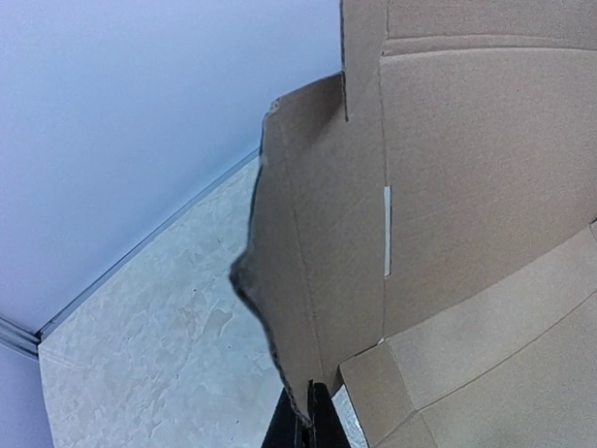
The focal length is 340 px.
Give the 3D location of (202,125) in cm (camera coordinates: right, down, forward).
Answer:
(-14.1, -14.4, 47.6)

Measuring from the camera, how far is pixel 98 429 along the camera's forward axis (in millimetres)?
328

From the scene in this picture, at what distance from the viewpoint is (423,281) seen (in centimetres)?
20.9

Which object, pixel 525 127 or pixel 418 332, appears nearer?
pixel 525 127

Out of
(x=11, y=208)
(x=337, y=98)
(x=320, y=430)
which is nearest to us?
(x=320, y=430)

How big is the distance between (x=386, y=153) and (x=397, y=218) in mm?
40

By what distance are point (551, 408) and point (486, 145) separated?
0.212 m

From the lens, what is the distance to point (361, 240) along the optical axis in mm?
159

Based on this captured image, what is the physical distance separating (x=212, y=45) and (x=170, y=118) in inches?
4.65

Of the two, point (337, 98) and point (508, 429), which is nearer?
point (337, 98)

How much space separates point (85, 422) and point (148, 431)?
119 millimetres

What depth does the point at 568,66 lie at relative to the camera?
13.9 centimetres

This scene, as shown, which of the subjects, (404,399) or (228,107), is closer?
(404,399)

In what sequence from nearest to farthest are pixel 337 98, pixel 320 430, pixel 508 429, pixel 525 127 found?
pixel 320 430 → pixel 337 98 → pixel 525 127 → pixel 508 429

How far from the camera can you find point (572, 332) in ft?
0.698

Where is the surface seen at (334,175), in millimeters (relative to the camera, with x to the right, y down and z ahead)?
(14, -18, 128)

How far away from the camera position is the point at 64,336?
1.444ft

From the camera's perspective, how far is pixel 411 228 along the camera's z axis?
17.3 centimetres

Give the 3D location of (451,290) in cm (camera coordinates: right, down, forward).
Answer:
(11.1, 4.8, 22.9)

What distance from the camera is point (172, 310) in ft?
1.312

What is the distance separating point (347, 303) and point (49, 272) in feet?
1.663

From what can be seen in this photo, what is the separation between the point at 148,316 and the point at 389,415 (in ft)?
1.066

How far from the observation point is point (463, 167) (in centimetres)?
15.8
